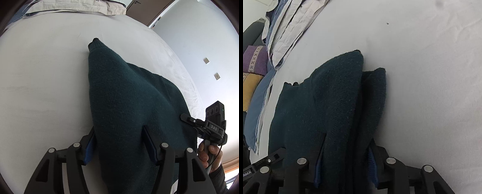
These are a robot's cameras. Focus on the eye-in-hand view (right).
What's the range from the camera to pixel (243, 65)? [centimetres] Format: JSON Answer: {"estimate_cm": 104.8}
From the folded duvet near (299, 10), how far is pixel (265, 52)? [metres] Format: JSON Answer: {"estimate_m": 1.067}
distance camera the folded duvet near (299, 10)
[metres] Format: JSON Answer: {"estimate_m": 0.554}
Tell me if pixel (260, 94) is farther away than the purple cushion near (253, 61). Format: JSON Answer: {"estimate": false}
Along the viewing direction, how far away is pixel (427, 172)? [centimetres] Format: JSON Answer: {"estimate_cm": 6.4}
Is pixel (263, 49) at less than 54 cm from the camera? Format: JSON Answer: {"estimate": false}
